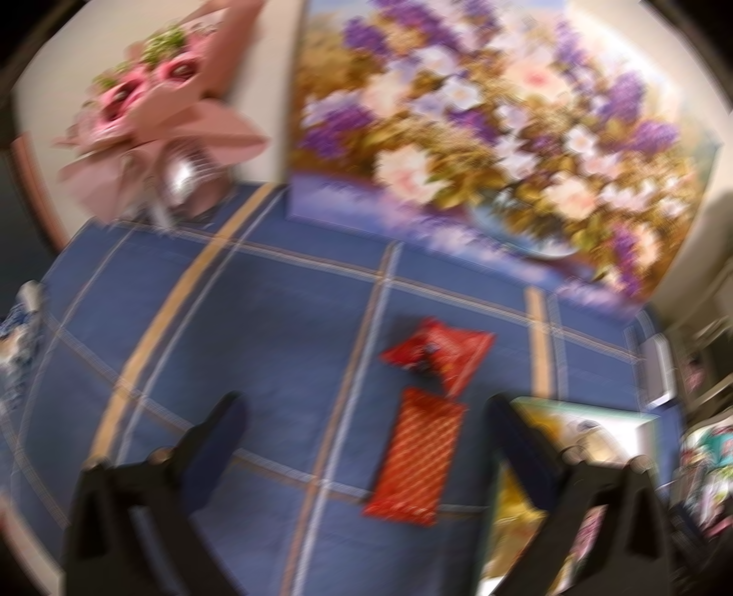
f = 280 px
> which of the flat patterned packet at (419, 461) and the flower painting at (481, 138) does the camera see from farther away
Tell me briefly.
The flower painting sits farther back.
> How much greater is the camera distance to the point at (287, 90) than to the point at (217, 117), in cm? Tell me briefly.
About 8.2 cm.
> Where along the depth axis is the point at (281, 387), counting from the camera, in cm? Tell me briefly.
Maybe 24.0 cm.
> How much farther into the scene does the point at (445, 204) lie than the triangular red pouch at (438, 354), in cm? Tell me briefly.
The point at (445, 204) sits 8.4 cm further back.
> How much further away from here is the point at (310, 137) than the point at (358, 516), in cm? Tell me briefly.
It's 10.0 cm farther away.
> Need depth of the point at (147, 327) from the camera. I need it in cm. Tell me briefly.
About 25.2 cm from the camera.
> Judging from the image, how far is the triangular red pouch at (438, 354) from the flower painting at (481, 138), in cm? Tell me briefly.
It's about 23.2 cm.
